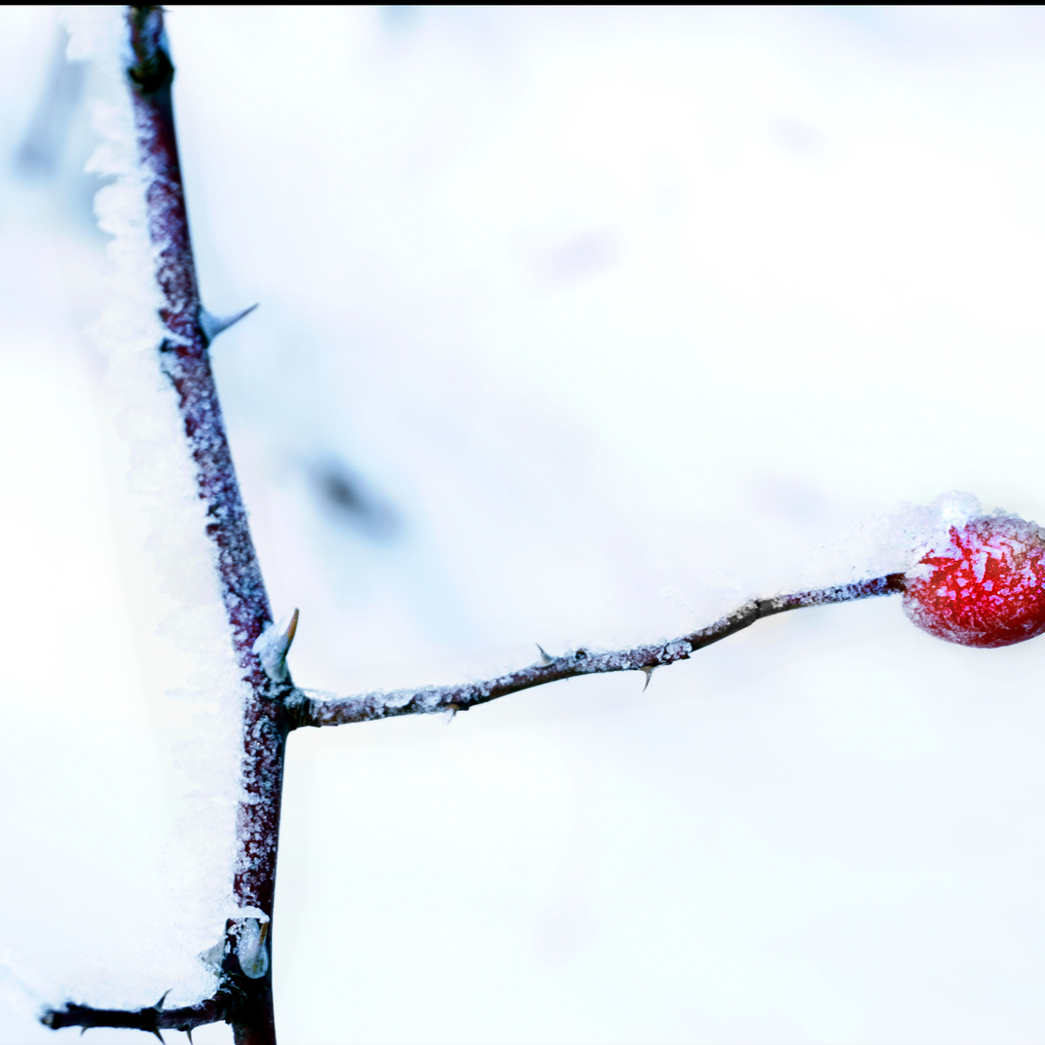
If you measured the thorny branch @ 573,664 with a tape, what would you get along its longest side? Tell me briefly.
Roughly 5.7 cm at its longest.

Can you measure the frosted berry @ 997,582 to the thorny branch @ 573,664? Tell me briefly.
Close to 4.1 cm.

